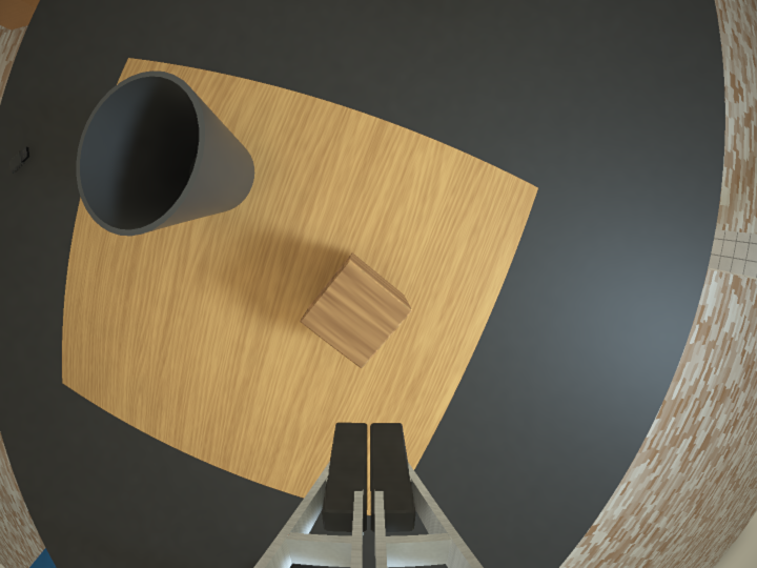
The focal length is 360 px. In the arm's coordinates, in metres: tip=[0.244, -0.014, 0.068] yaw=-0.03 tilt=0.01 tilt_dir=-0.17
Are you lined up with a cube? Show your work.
Cube: pixel (356, 311)
Where the gripper would land: (366, 322)
Offset right in the picture ~ -0.006 m
Offset up in the picture ~ 0.008 m
Picture right, in the arm's axes = (cos(yaw), sin(yaw)) = (cos(-0.03), sin(-0.03)) = (1.000, -0.030)
Picture up, in the arm's axes = (-sin(yaw), cos(yaw)) = (0.030, 1.000)
Move = offset right * picture right + offset up * picture up = -0.006 * (1.000, -0.030) + 0.008 * (0.030, 1.000) = (-0.006, 0.008) m
Target = tip + move = (0.244, -0.014) + (-0.006, 0.008) = (0.238, -0.006) m
Length of the move = sqrt((-0.006)**2 + 0.008**2) = 0.010 m
Lined up (within 0.02 m)? 0.010 < 0.02, so yes
